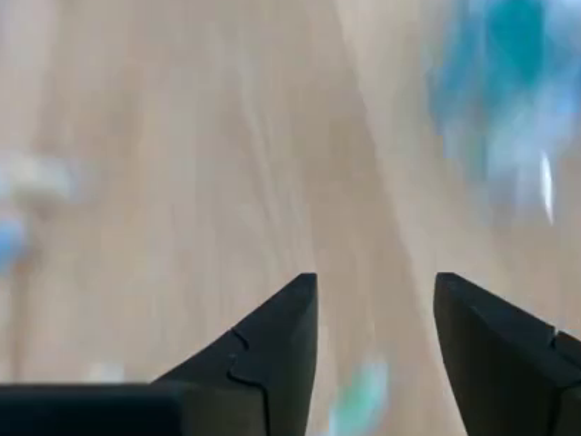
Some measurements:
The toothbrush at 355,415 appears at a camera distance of twenty centimetres.
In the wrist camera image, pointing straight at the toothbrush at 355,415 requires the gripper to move down.
